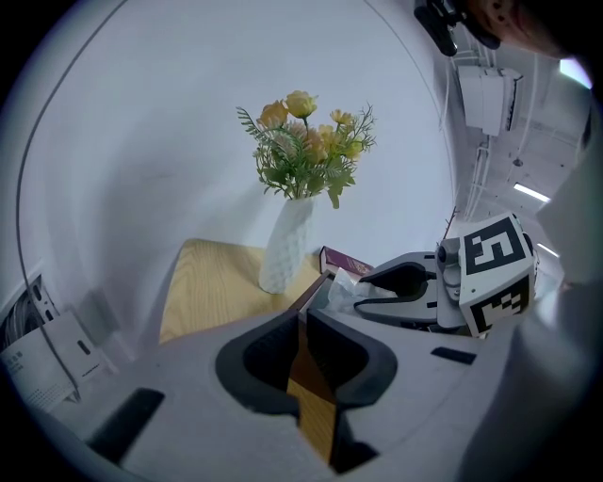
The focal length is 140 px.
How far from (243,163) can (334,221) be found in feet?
1.205

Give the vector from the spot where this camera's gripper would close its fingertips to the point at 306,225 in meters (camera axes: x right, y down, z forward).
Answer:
(0.000, -0.077, 0.107)

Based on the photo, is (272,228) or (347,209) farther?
(347,209)

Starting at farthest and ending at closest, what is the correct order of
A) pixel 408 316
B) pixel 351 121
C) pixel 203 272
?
pixel 203 272, pixel 351 121, pixel 408 316

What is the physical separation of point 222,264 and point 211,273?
1.66 inches

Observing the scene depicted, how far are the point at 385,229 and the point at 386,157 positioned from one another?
1.258 ft

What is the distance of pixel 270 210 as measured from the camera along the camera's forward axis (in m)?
0.392

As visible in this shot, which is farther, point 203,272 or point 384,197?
point 384,197

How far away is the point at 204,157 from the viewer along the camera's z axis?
262 mm

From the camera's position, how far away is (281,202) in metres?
0.398

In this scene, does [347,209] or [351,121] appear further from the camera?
[347,209]

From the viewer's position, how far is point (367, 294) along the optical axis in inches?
7.14

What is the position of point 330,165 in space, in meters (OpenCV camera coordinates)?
(0.041, -0.108, 0.186)

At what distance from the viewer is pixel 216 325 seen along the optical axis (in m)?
0.160

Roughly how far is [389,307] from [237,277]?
0.264 m

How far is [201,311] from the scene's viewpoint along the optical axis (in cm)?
16.8

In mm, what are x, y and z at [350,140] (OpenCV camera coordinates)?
(71, -146, 176)

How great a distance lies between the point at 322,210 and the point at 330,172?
305 millimetres

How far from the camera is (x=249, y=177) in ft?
1.079

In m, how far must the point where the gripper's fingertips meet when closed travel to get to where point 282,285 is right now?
0.154

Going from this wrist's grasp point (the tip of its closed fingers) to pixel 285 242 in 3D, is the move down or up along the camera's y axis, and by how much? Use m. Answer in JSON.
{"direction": "up", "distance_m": 0.051}

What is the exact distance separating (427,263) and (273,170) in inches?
9.17

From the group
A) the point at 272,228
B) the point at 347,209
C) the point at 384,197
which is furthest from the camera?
the point at 384,197

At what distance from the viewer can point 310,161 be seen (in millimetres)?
165

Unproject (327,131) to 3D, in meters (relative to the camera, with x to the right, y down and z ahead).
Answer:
(0.035, -0.150, 0.164)

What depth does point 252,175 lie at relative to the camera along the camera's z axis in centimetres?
33.1

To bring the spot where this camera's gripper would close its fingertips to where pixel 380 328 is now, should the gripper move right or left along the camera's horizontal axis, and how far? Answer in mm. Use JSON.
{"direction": "right", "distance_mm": 36}
